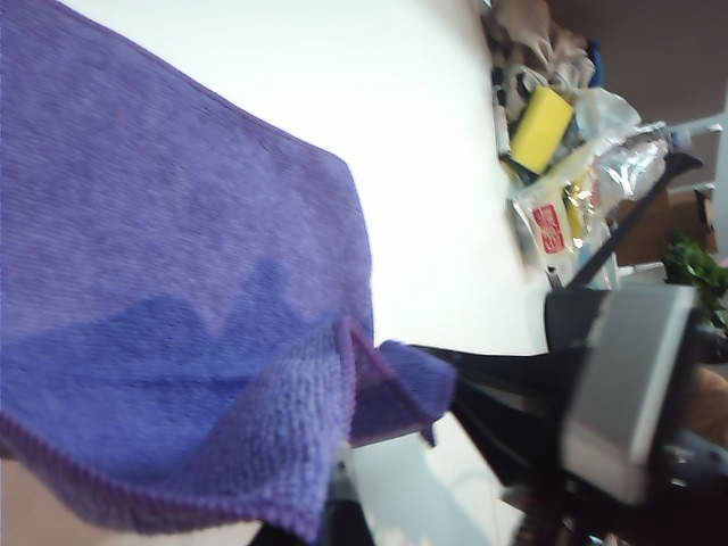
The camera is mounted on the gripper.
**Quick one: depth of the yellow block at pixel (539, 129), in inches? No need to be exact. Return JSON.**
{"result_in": 28}

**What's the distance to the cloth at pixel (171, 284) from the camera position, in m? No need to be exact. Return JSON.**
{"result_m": 0.24}

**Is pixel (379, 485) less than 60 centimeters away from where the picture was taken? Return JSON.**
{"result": true}

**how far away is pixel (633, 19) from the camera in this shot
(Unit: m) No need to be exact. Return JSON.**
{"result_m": 0.82}

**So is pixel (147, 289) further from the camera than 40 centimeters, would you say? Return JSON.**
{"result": false}

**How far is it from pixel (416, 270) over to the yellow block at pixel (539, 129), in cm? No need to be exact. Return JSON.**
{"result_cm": 37}

